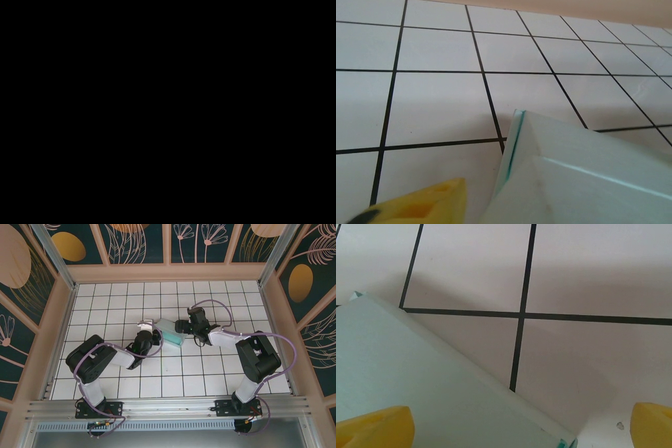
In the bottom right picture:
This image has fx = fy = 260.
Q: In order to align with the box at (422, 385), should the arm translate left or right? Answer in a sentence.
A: To center on the box at (422, 385), the arm must translate left.
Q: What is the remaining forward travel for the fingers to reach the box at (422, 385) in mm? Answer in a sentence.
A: Along where the gripper points, the separation between its tips and the box at (422, 385) is 30 mm.
